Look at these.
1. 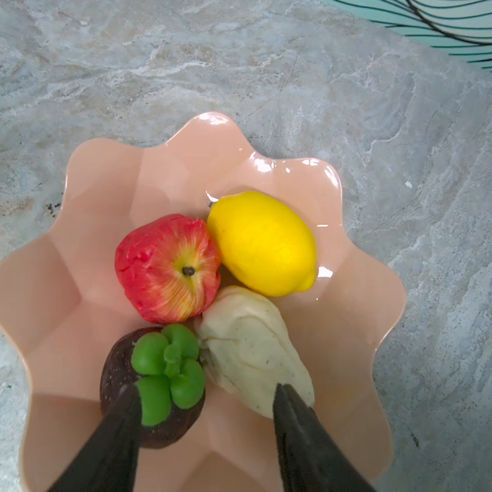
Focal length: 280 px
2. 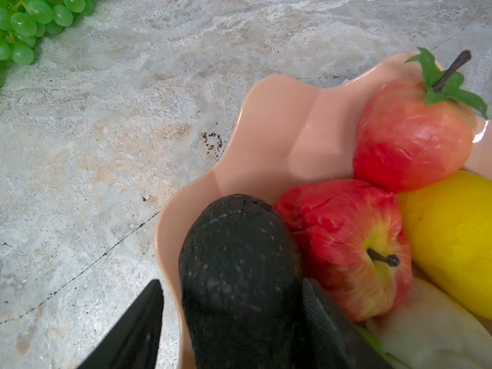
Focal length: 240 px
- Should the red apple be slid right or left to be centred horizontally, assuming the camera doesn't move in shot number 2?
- left
